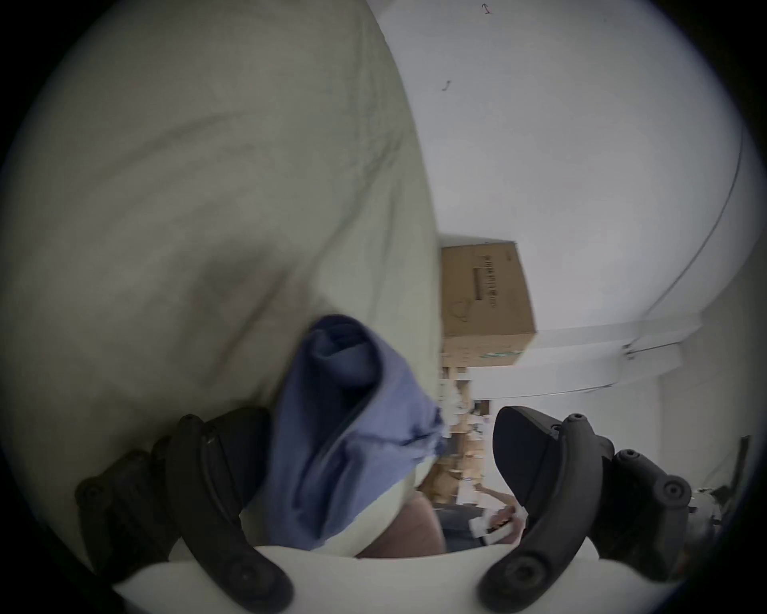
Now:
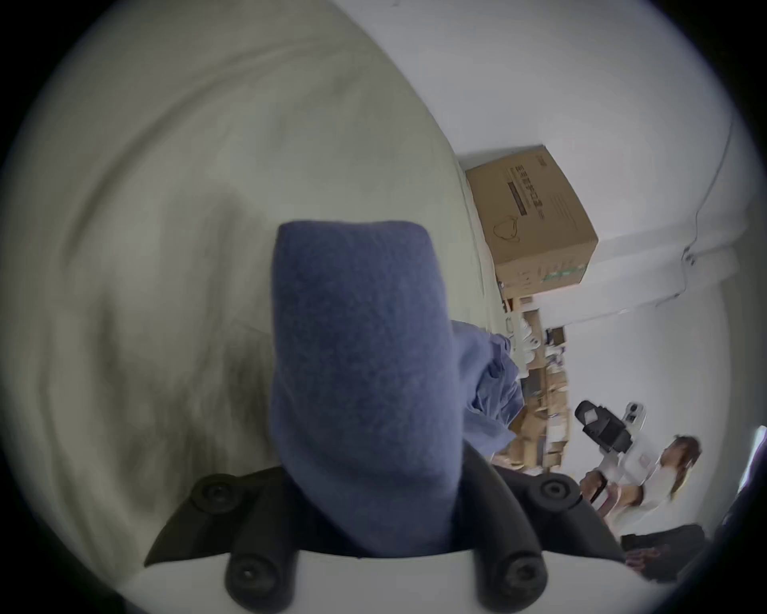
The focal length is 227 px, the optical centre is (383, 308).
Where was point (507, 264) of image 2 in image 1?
[453, 338]
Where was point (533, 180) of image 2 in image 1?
[496, 272]
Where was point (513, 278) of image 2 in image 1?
[454, 351]
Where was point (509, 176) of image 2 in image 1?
[476, 263]
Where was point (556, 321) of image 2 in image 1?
[484, 395]
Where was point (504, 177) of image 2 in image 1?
[471, 263]
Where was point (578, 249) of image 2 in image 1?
[517, 337]
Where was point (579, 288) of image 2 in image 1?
[511, 369]
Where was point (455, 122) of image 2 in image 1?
[448, 205]
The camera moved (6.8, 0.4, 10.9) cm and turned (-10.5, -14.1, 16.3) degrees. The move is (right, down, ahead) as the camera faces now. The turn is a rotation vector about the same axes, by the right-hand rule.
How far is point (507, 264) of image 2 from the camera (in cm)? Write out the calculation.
Same point in image 1: (453, 338)
Lens distortion: too large to triangulate
Depth by eye ≈ 84.2 cm
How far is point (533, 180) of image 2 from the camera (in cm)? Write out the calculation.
Same point in image 1: (496, 272)
Lens distortion: too large to triangulate
Depth by eye ≈ 80.2 cm
